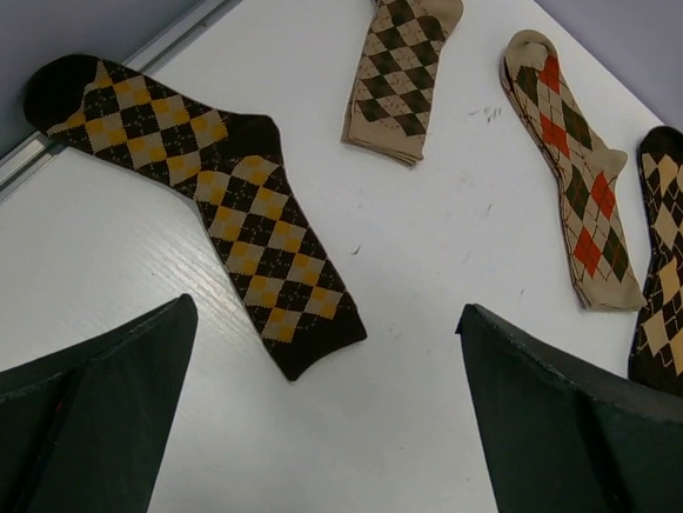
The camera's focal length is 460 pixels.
1. delta depth the spot at (606, 191) vs the spot at (68, 31)? Roughly is fine. Write numbers in words.
One hundred forty-seven millimetres
2. what is distance of the spot at (309, 297) to the camera
Roughly is fine. Write numbers in words.
Three hundred sixty-one millimetres
3. Report the point-to-point distance between the spot at (309, 297) and the spot at (68, 31). Roughly is fine. Write numbers in words.
Two hundred sixty-four millimetres
